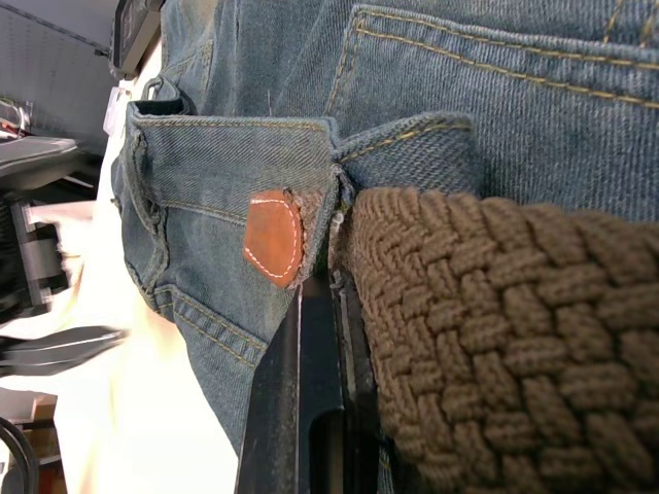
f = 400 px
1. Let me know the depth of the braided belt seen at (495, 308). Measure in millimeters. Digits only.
53
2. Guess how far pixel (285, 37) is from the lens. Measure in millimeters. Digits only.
163
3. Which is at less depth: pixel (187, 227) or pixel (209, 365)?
pixel (209, 365)
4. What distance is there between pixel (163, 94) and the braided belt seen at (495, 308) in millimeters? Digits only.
298
